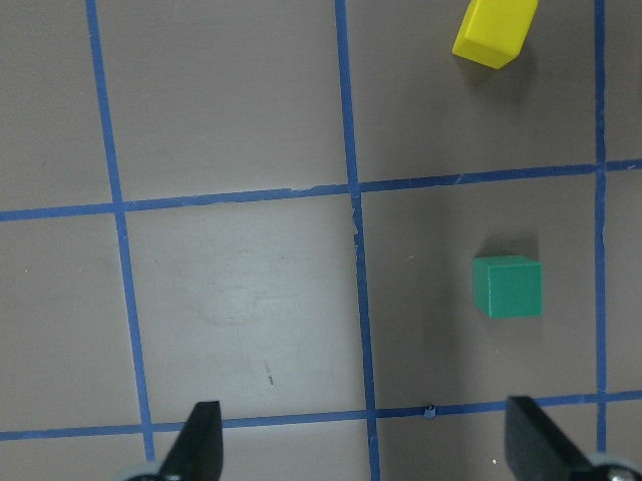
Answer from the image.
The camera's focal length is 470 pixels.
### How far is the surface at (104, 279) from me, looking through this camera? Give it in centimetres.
About 47.8 centimetres.

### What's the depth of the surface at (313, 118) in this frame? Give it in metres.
About 0.454 metres.

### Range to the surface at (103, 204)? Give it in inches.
About 18.4 inches.

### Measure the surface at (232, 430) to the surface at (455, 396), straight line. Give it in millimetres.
About 239 millimetres.

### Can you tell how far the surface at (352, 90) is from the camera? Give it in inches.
About 17.7 inches.

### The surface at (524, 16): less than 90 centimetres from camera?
Yes.

